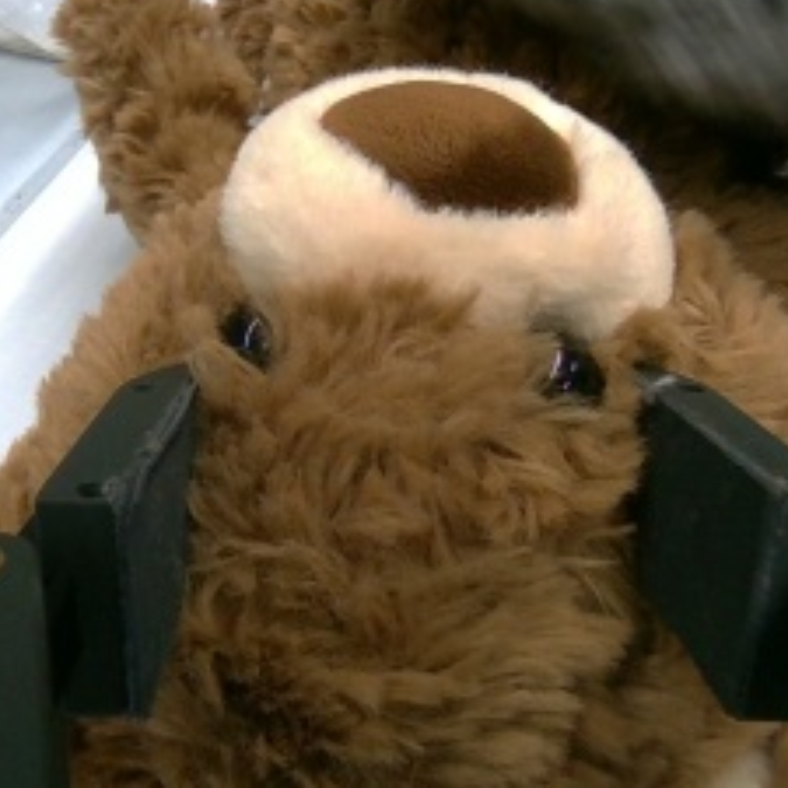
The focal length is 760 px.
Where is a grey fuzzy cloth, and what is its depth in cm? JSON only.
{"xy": [779, 33], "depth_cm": 12.8}
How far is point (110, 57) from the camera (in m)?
0.183
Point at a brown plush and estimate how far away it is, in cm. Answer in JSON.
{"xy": [425, 646], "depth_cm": 8.1}
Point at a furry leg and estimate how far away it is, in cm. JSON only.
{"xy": [162, 78], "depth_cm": 17.9}
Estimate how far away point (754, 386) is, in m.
0.094
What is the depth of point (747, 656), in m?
0.068
